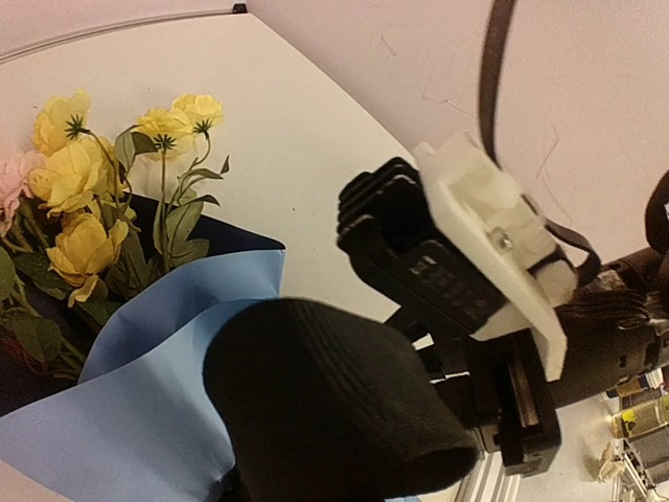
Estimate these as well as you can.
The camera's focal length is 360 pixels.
Of the surface at column 536, row 423 and the surface at column 215, row 274, which has the smaller depth?
surface at column 536, row 423
